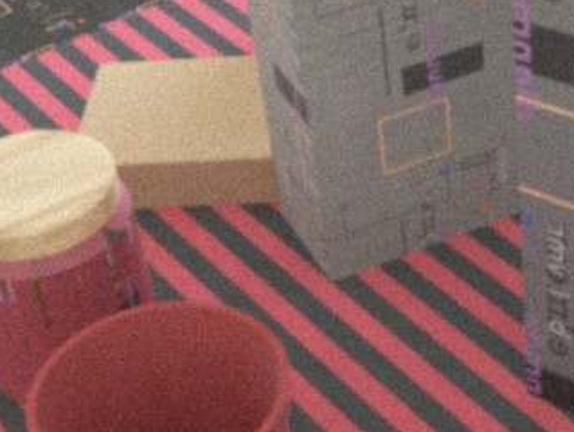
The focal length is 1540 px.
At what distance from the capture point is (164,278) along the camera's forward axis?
2.311 feet

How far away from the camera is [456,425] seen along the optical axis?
0.61 meters

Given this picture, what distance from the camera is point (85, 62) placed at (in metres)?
0.86

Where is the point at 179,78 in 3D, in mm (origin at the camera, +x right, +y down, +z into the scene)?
(-54, -69, 785)

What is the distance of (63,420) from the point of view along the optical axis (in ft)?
1.78

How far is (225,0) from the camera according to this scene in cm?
89.6

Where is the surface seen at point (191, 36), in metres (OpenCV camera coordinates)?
(-0.053, -0.100, 0.869)

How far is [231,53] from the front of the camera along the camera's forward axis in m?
0.85

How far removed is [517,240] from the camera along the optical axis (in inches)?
27.29

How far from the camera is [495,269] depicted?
0.68 m
